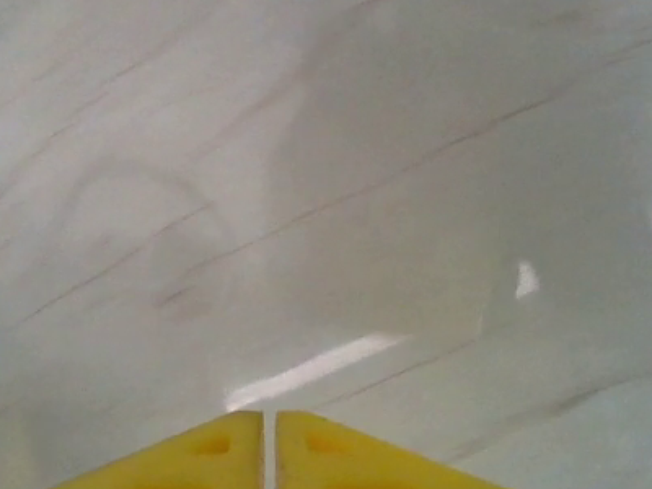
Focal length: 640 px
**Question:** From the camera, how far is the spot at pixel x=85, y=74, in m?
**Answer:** 0.091 m.

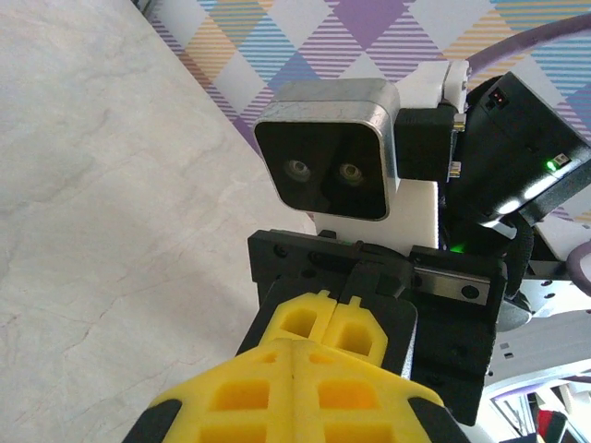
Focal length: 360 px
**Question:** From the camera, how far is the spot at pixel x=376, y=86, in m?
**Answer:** 0.104 m.

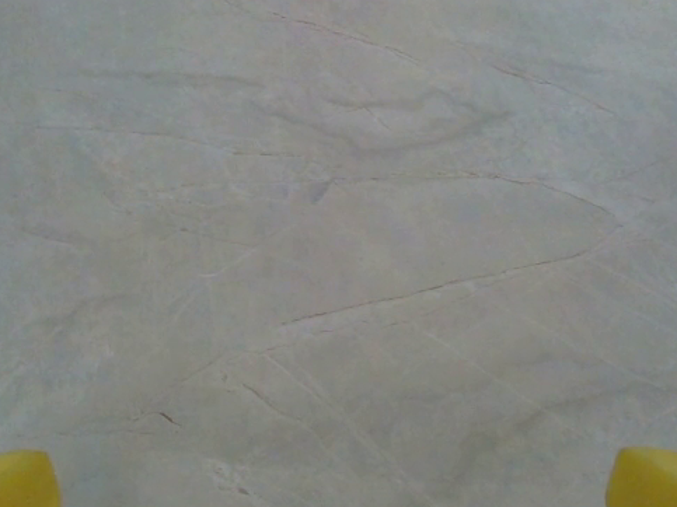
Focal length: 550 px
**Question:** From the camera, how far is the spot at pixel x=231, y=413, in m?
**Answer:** 0.143 m.

